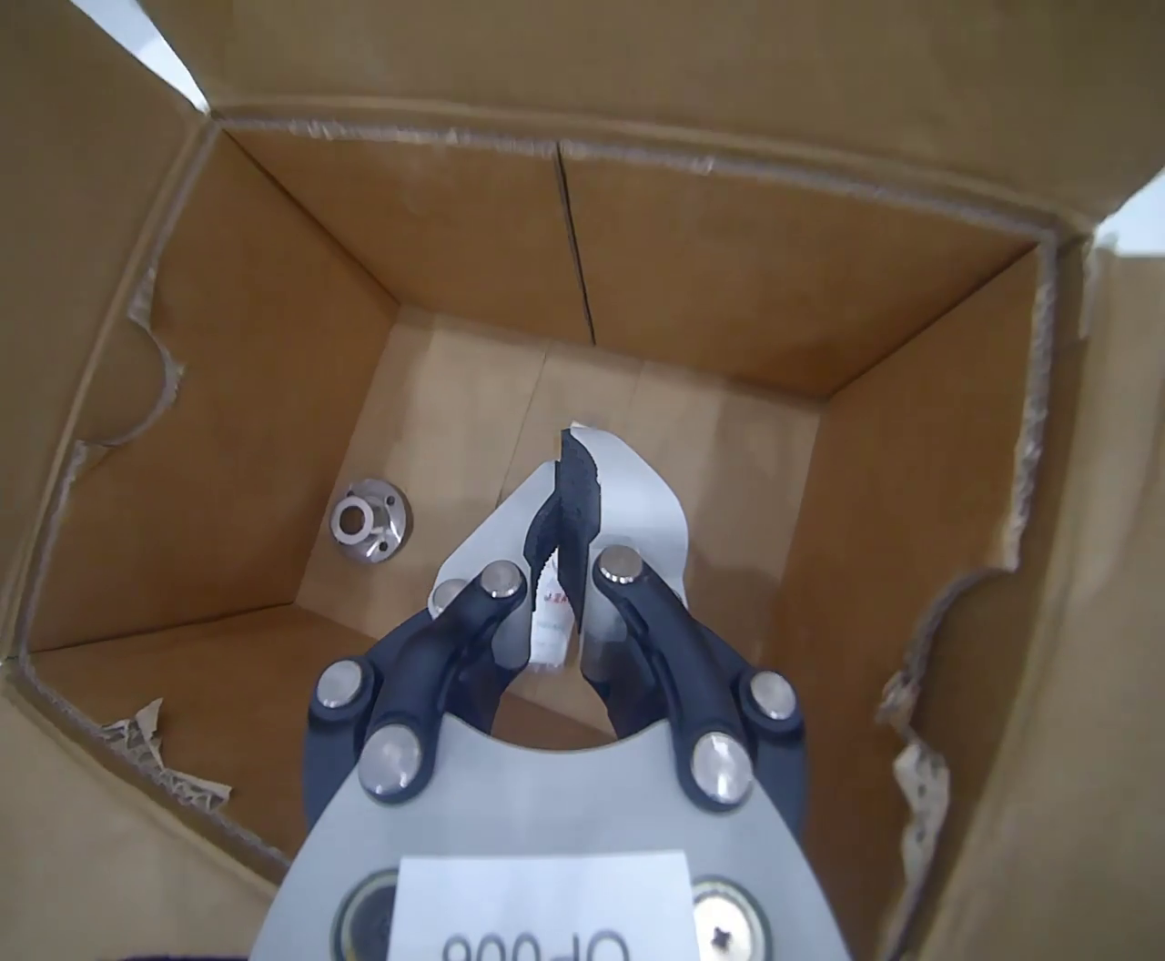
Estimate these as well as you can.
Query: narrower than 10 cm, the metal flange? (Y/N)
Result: Y
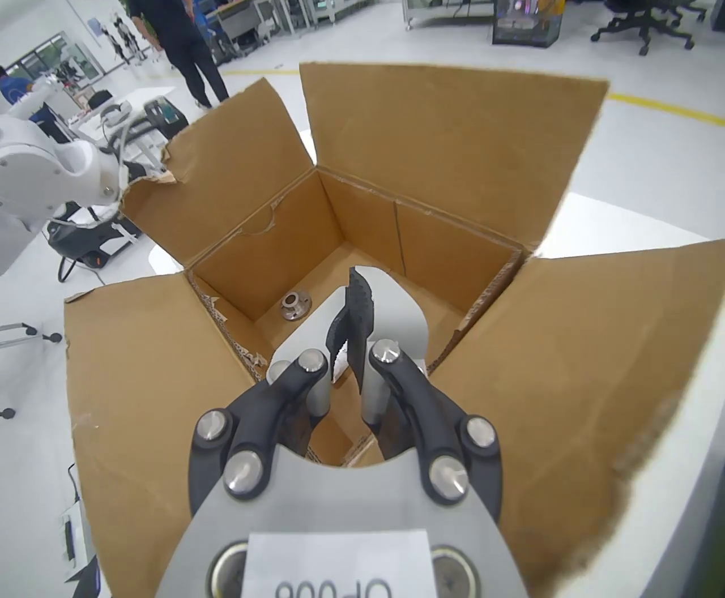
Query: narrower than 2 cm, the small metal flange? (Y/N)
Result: N
